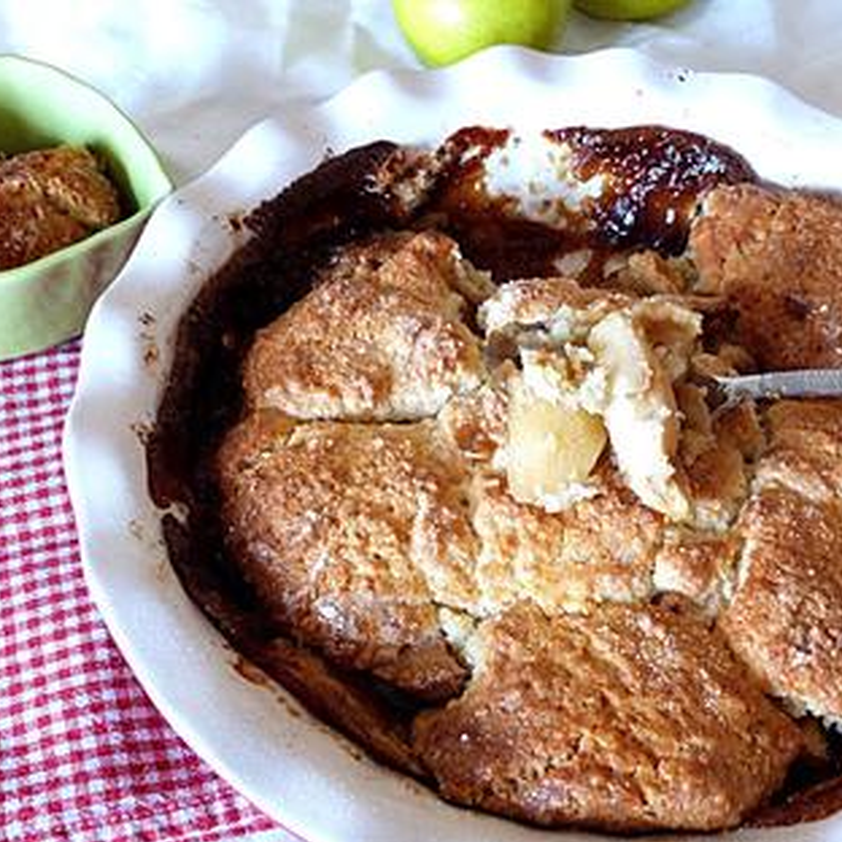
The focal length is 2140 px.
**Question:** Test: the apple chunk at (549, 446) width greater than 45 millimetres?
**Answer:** No

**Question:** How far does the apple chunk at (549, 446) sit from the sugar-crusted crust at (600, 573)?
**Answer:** 37 millimetres

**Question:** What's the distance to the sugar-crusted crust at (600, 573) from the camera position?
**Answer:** 582 millimetres

